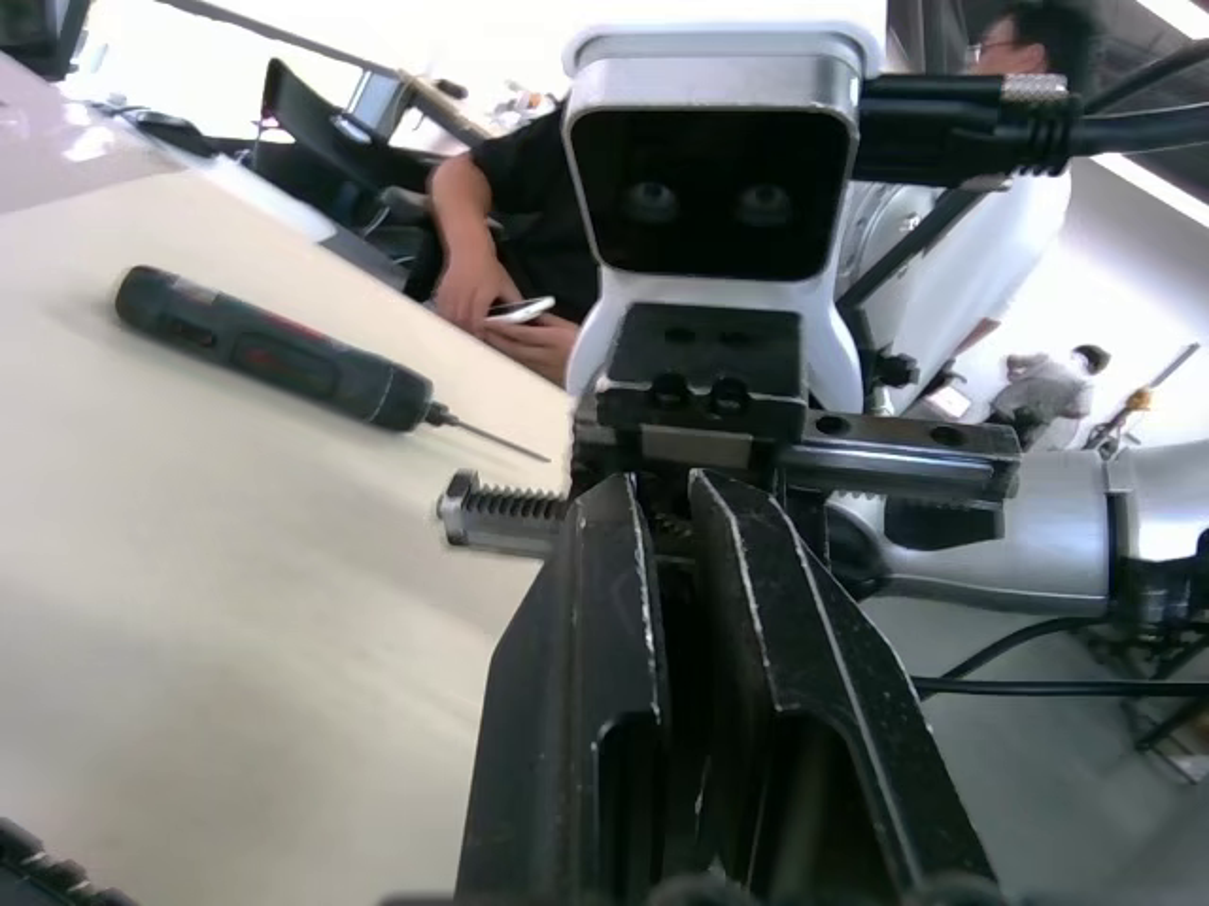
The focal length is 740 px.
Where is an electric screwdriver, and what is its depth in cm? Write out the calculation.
Pixel: (265, 355)
Opposite edges: (321, 403), (344, 345)
Apparent size = sqrt((344 - 321)^2 + (403 - 345)^2) = 62 px
Actual size: about 3.6 cm
Depth = focal length * actual size / apparent size = 740 * 3.6 / 62 = 43.0 cm
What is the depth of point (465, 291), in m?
0.879
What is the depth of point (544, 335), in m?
0.843
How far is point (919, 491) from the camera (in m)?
0.129
